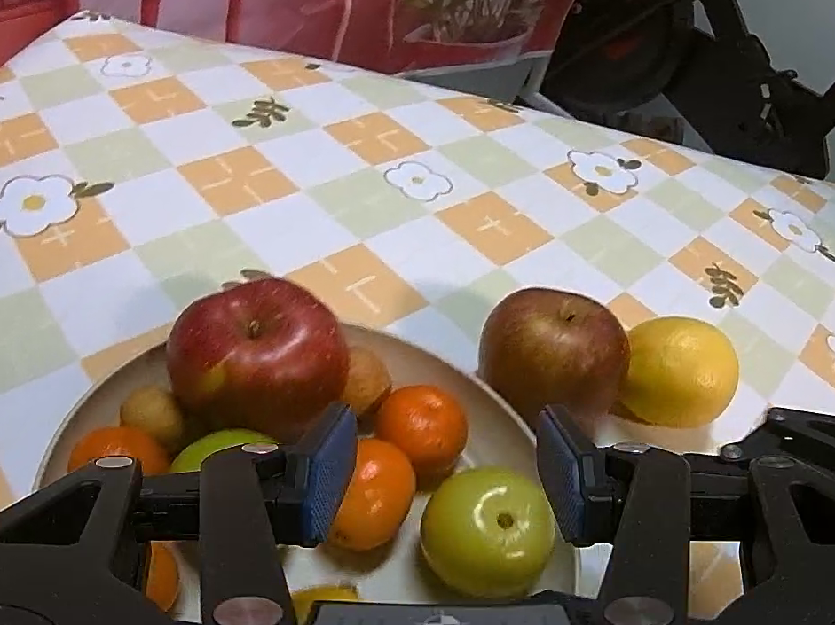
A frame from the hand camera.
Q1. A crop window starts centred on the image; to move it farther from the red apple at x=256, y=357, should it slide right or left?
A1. Right.

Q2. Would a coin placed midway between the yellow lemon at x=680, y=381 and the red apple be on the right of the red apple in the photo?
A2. Yes.

